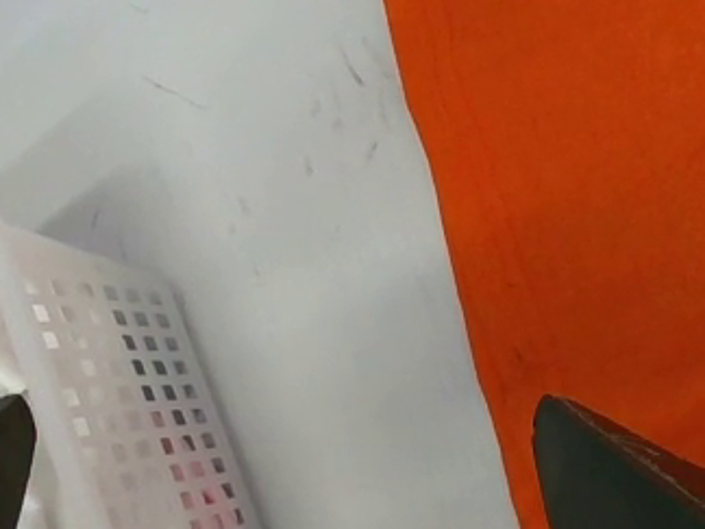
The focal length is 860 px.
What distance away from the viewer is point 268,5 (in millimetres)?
339

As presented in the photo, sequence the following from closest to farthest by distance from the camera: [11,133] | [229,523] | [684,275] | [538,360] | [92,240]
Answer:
[684,275]
[538,360]
[229,523]
[92,240]
[11,133]

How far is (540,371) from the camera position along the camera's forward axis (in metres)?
0.268

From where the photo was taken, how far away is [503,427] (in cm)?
27.6

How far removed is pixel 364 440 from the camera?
0.312 metres

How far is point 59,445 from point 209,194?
14.1 cm

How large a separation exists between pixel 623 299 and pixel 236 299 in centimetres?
15.8

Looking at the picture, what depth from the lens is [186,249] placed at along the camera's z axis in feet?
1.204

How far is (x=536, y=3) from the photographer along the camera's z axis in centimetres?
27.2

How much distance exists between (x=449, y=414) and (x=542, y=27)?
128 millimetres

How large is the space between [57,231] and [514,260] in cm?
24.9

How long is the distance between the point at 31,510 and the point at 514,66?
8.19 inches

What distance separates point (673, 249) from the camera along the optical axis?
0.246 m

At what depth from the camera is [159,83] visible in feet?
1.235

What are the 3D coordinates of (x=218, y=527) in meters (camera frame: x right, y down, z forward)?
(-0.050, 0.097, 0.308)

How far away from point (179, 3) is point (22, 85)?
12.2 cm

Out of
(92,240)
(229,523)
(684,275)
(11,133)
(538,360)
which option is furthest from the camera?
(11,133)

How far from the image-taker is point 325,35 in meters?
0.323

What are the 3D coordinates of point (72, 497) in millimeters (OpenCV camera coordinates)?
(-83, 69, 245)

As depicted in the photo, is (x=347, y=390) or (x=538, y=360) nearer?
(x=538, y=360)

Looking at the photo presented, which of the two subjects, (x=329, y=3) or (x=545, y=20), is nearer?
(x=545, y=20)

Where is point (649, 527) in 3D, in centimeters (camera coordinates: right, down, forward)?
(3.6, 3.2, 10.4)

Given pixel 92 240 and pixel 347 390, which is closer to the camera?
pixel 347 390
